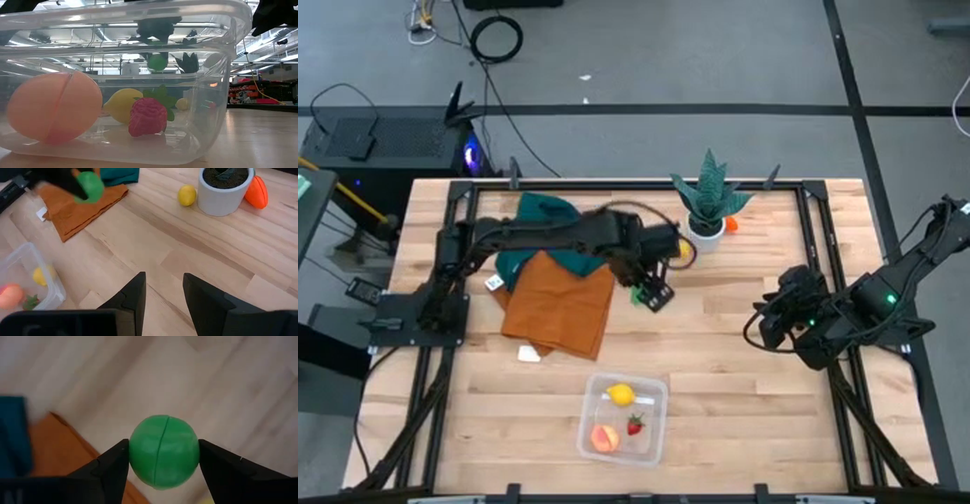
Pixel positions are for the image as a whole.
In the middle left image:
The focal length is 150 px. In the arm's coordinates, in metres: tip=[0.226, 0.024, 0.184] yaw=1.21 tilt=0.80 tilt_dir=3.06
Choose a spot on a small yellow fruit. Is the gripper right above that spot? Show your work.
Small yellow fruit: pixel (187, 195)
Spot straight below the gripper: (182, 303)
Gap right in the image ≈ 0.032 m
Gap up in the image ≈ 0.224 m
Image right, in the arm's axes = (cos(yaw), sin(yaw)) = (cos(1.21), sin(1.21)) = (0.353, 0.936)
Image up, in the arm's axes = (-sin(yaw), cos(yaw)) = (-0.936, 0.353)
Move = gap right * image right + gap up * image up = 0.032 * (0.353, 0.936) + 0.224 * (-0.936, 0.353) = (-0.198, 0.109) m
Target = tip + move = (0.226, 0.024) + (-0.198, 0.109) = (0.028, 0.133) m
Length of the move = sqrt((-0.198)^2 + 0.109^2) = 0.226 m
Lined up (within 0.02 m)? 0.226 >= 0.02, so no
